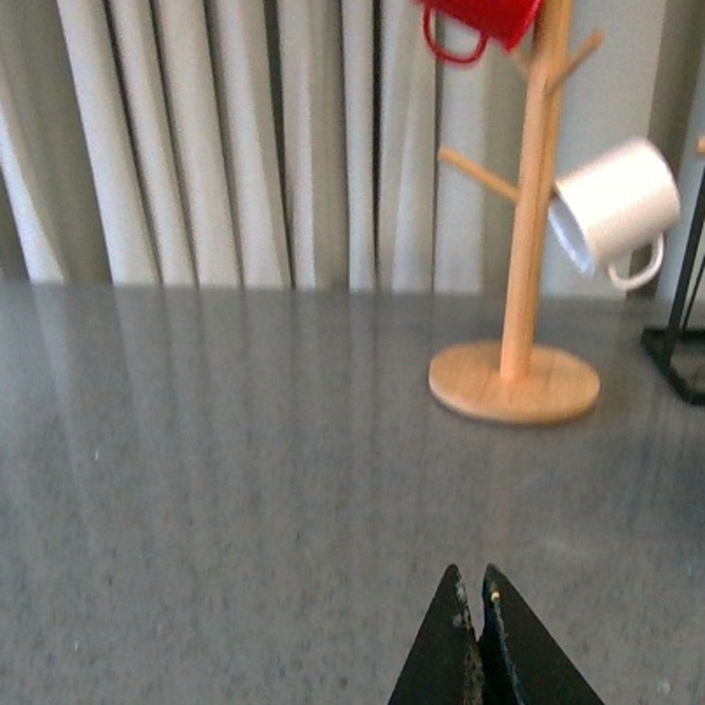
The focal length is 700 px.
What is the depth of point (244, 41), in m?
0.604
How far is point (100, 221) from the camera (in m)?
0.706
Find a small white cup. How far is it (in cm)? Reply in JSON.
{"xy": [614, 207], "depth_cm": 43.4}
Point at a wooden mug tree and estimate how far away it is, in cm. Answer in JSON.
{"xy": [509, 382], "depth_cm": 50.7}
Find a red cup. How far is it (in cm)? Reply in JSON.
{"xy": [502, 23], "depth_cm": 38.8}
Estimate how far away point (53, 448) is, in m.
0.431
